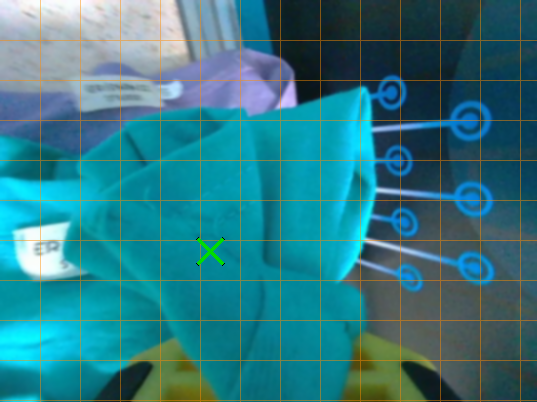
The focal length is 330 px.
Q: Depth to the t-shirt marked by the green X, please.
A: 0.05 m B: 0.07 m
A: B
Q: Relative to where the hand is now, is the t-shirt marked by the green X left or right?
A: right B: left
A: B
